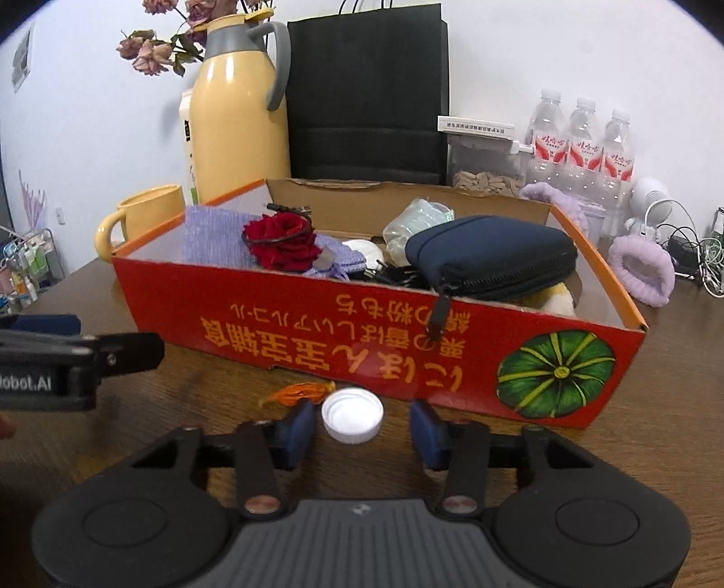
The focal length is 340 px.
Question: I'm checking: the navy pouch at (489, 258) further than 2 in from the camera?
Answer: Yes

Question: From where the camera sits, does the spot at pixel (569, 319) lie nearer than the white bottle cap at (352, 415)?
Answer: Yes

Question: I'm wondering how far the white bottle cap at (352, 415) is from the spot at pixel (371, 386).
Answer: 2.3 cm

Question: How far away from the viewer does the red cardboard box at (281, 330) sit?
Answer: 17.4 cm

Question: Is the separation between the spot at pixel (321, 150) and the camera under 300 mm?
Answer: No

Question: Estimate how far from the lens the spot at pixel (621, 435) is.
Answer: 14.9 cm

